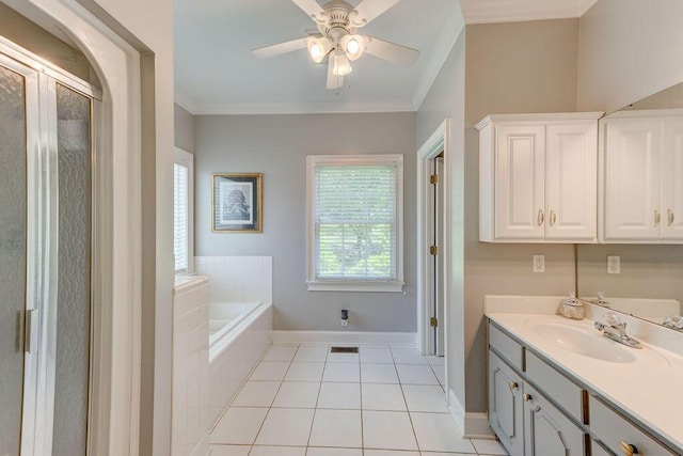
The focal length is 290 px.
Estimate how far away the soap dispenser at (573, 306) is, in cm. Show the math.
Edges: (558, 310), (585, 310)
Actual size ≈ 16.3 cm
Apparent size = 585 - 558 = 27 px
Distance = focal length · actual size / apparent size = 290 · 16.3 / 27 = 175.1 cm
